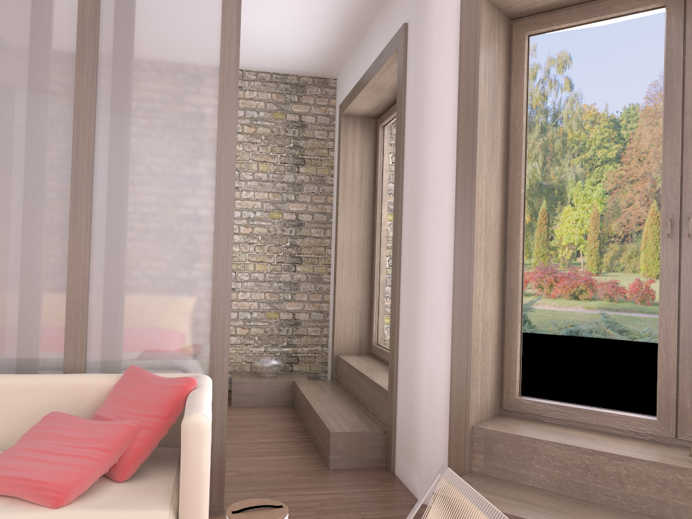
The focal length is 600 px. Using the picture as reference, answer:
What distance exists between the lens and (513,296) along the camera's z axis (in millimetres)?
3416

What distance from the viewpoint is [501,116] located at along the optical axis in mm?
3419

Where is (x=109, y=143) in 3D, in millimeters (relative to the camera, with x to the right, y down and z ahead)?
(-1188, -582, 3036)

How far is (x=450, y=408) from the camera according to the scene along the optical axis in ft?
10.5

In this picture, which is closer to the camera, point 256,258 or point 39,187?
point 39,187

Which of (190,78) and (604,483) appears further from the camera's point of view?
(190,78)

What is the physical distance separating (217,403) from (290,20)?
3.12 metres

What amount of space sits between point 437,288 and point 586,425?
3.47 ft

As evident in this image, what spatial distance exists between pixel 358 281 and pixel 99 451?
3.69 m

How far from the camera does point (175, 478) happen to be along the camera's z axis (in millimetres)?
2407

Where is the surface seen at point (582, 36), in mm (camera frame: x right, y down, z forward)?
(1272, -1203, 3252)

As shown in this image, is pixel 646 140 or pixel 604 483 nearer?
pixel 604 483

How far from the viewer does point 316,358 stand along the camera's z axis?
6.11 m

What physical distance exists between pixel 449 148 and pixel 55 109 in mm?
2050

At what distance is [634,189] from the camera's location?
3069mm

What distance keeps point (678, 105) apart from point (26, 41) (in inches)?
127

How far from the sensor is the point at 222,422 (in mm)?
3127

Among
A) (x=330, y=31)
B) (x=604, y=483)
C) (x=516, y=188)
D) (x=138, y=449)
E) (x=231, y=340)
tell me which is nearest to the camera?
(x=138, y=449)

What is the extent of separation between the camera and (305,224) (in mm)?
6101

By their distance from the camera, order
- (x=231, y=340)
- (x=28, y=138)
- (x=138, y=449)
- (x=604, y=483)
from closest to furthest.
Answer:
1. (x=138, y=449)
2. (x=604, y=483)
3. (x=28, y=138)
4. (x=231, y=340)

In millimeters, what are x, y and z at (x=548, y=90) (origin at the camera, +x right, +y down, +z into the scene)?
(1123, -942, 3354)

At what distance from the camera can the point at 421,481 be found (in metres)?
3.34

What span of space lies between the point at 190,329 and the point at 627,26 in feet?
9.00
